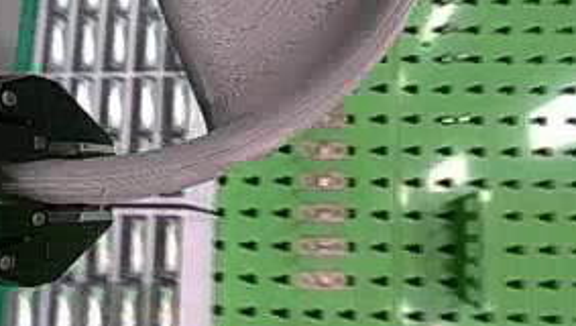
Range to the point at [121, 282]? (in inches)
20.0
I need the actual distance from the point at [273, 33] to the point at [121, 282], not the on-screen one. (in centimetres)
44.5
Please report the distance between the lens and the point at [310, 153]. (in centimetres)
68.9
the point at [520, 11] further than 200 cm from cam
no
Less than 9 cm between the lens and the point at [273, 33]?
no
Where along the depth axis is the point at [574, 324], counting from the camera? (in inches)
24.5
